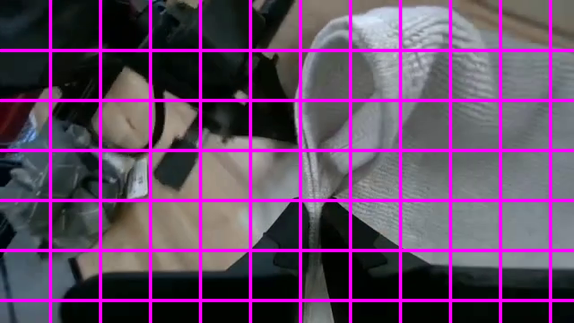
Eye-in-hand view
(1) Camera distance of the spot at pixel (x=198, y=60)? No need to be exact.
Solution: 6 inches
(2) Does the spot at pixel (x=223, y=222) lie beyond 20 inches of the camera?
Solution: No
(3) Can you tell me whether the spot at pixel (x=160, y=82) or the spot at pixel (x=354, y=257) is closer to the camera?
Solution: The spot at pixel (x=354, y=257)
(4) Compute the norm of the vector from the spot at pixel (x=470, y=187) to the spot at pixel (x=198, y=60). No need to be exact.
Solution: 7 inches
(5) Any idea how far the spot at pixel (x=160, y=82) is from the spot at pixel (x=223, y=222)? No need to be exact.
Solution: 6 inches
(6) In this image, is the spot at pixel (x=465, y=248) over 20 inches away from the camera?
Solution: No
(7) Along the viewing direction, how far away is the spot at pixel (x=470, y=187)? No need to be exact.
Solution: 7 inches
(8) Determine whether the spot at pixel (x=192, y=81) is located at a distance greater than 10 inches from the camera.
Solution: No
